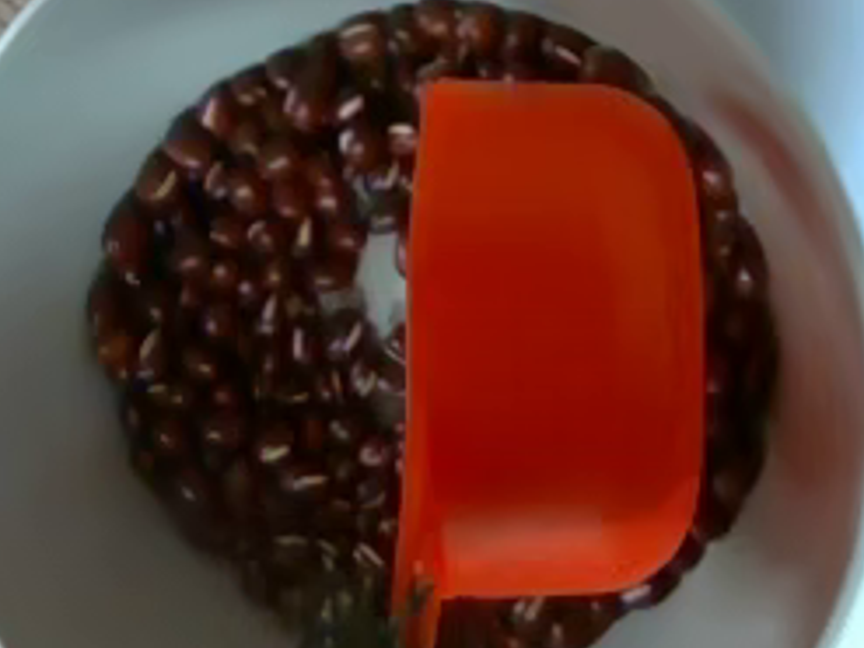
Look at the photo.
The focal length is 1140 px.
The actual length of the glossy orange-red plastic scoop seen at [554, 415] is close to 51 mm.
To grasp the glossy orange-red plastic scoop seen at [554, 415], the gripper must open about 29 mm.
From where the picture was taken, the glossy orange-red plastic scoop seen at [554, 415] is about 107 mm away.
